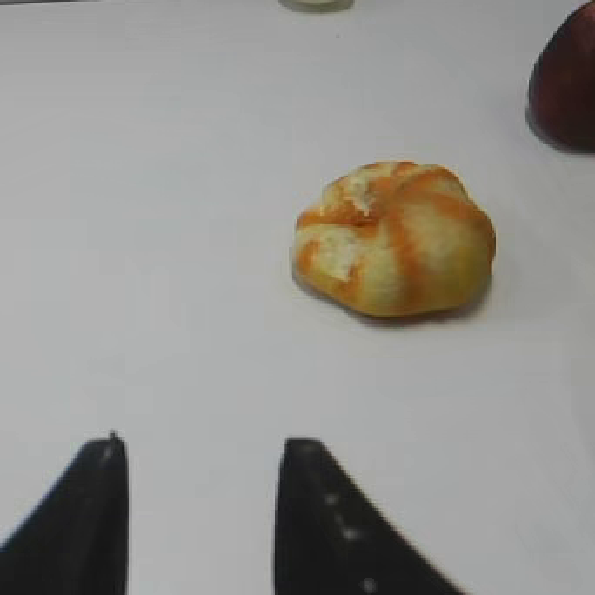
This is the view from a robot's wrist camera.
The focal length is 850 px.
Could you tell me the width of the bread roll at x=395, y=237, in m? roughly 0.093 metres
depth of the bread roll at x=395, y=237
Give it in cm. 39.5 centimetres from the camera.
